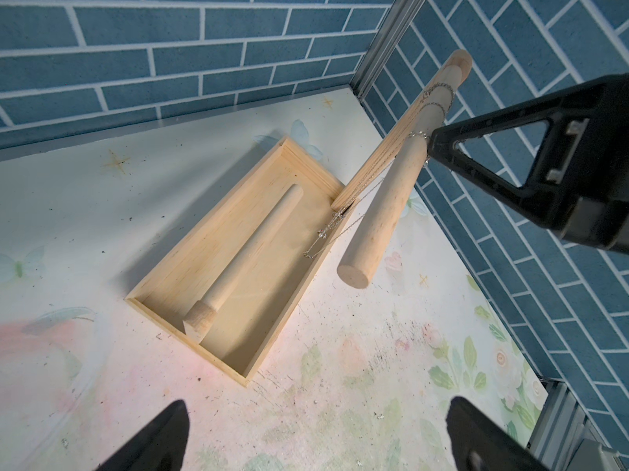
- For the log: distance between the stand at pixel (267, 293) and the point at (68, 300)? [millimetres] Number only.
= 208
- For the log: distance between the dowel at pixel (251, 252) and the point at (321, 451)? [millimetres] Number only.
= 260
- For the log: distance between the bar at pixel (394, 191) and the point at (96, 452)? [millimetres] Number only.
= 342
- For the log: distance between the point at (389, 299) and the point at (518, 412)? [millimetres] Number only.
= 311
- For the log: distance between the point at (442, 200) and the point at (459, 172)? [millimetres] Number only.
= 469
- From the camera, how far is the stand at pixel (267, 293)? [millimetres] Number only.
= 352
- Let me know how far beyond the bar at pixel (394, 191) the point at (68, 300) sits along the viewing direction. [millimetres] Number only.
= 124
